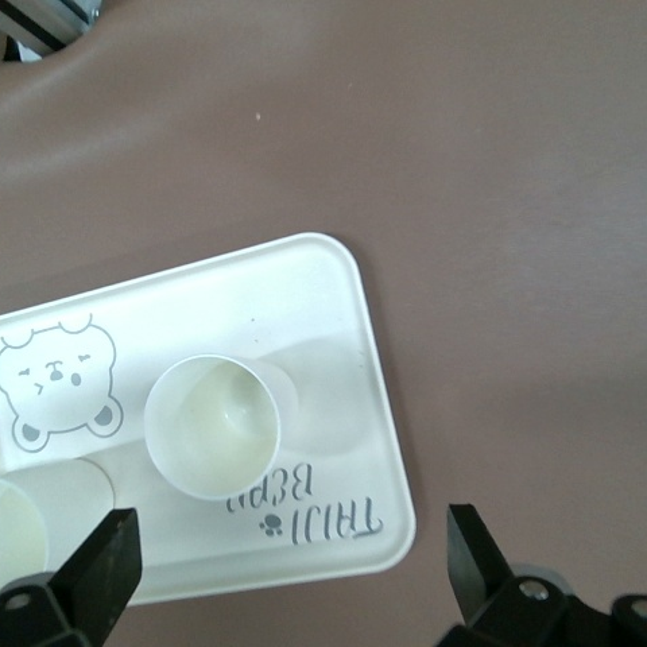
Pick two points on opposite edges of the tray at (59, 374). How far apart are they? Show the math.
True span ≈ 22.3 cm
Opposite edges: (147, 277), (219, 591)
Span in pixels = √((219 - 147)² + (591 - 277)²) = 322 px
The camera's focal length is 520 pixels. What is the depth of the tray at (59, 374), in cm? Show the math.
Depth = focal length · true span / span in pixels = 520 · 22.3 / 322 = 36.0 cm
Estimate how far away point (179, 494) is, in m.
0.37
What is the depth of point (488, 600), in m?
0.11
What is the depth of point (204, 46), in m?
0.36
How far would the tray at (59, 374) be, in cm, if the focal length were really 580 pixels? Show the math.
Depth = focal length · true span / span in pixels = 580 · 22.3 / 322 = 40.2 cm
